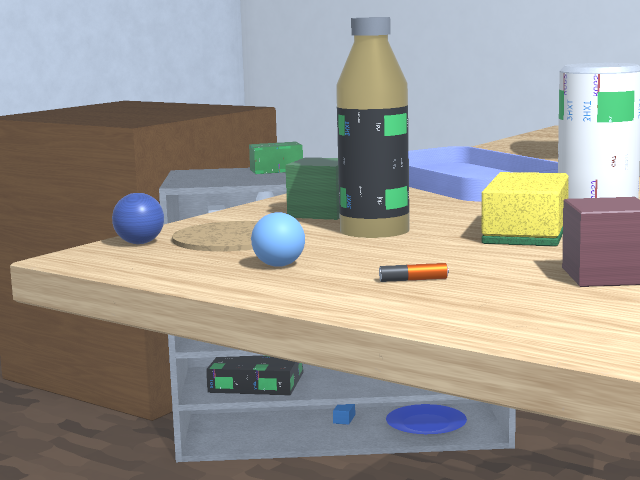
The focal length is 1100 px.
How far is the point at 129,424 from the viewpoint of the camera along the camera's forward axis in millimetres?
2956

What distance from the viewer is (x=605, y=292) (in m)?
0.68

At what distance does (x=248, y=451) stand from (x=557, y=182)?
199.7cm

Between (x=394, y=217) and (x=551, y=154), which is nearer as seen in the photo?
(x=394, y=217)

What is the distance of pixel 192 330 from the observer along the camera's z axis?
2.319 feet

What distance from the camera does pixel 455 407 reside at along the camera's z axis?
2.96 meters

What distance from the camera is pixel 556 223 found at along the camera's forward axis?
80.2 centimetres

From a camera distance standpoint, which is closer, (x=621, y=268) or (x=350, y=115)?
(x=621, y=268)

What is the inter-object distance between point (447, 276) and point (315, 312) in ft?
0.36

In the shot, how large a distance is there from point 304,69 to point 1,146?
1430 millimetres

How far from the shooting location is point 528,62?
3.54m

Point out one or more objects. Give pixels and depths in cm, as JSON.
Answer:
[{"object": "bottle", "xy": [372, 135], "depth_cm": 83.7}, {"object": "ball", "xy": [138, 218], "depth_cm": 83.5}]

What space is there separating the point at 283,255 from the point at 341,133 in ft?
0.46

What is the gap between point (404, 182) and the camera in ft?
2.81

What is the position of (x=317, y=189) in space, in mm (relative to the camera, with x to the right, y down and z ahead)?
(-2, -42, 927)

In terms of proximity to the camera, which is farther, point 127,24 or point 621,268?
point 127,24

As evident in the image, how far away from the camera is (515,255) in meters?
0.78

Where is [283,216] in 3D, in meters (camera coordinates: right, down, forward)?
(-0.025, -0.016, 0.760)
